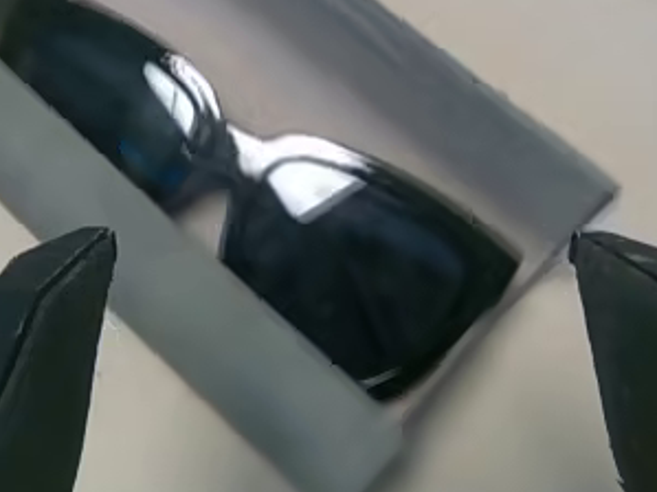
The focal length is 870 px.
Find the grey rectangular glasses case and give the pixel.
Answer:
(150,291)

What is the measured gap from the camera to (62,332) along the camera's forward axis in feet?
0.337

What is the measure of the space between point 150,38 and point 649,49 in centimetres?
14.8

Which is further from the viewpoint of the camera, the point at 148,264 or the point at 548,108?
the point at 548,108

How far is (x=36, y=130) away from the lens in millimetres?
192

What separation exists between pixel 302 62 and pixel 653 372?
0.482 feet

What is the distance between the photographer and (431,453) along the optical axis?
205 millimetres

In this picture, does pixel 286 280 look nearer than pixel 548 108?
Yes

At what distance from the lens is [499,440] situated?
20.8 cm

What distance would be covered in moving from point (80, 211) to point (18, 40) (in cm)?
5.1

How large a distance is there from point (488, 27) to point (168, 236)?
0.404 ft

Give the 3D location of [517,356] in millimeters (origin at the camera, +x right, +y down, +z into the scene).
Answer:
(45, 26, 217)

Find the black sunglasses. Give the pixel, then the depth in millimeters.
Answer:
[275,203], 198 millimeters

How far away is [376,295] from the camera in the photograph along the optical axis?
0.639ft

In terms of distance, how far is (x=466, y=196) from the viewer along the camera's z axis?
0.716 feet

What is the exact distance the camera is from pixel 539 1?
0.262 metres

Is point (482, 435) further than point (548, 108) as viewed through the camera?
No

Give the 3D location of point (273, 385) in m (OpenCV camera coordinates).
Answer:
(-0.011, 0.028, 0.180)

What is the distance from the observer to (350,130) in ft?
0.757
